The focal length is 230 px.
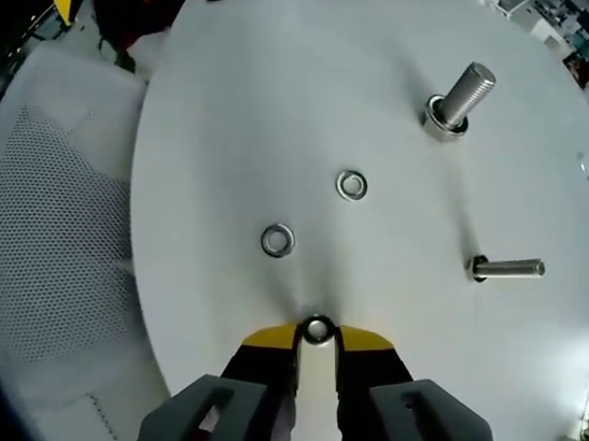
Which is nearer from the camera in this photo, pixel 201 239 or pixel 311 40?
pixel 201 239

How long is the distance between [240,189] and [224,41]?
17.1 cm

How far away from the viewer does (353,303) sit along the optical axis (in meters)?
0.12

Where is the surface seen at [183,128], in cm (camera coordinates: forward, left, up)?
(14.9, 8.5, 7.0)

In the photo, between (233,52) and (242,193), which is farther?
(233,52)

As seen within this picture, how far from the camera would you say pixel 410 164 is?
0.13 metres

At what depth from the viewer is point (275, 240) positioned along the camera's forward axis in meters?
0.13

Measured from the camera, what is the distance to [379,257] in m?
0.12

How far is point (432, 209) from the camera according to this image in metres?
0.12

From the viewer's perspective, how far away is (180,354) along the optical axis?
4.62 inches

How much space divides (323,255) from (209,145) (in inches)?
4.10

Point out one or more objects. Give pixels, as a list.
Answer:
- small bolt [507, 270]

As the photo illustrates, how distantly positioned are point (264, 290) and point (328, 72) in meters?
0.16

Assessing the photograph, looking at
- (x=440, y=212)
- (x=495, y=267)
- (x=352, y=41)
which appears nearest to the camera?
(x=495, y=267)

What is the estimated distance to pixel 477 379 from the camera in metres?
0.10

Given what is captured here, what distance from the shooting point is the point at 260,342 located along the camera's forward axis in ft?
0.27

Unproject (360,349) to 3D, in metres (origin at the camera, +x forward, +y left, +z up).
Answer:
(0.078, -0.025, -0.051)

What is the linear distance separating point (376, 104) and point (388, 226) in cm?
8.8
